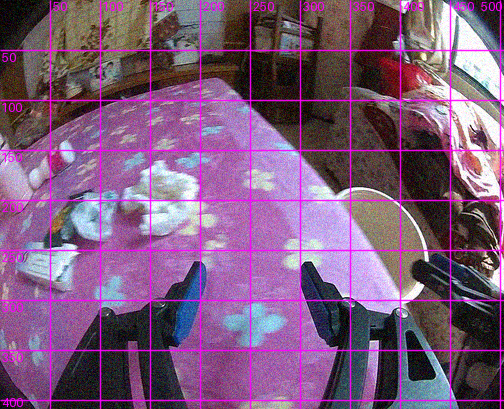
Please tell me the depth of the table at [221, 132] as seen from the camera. Close to 301 millimeters.
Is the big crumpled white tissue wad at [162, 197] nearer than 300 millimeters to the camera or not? yes
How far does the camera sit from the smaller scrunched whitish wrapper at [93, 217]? 151 millimeters from the camera.
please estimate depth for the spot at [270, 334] The spot at [270, 334] sits about 130 millimeters away.
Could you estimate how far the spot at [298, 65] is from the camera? Looks like 1016 millimeters.
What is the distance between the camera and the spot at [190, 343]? I'd estimate 119 millimeters.
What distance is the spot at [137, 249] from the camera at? 162 millimeters.
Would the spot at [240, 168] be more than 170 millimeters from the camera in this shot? yes
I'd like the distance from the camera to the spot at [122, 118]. The depth is 347 millimeters.
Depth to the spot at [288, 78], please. It's 1164 millimeters away.
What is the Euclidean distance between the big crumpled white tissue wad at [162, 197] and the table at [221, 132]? The distance is about 176 millimeters.
